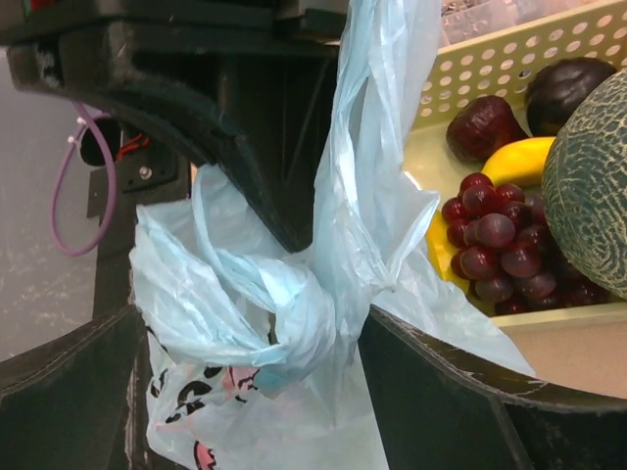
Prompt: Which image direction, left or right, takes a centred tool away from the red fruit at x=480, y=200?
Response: left

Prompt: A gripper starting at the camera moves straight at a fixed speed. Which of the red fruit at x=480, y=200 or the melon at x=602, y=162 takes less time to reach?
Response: the melon

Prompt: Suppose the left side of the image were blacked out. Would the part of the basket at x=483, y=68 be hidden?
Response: no

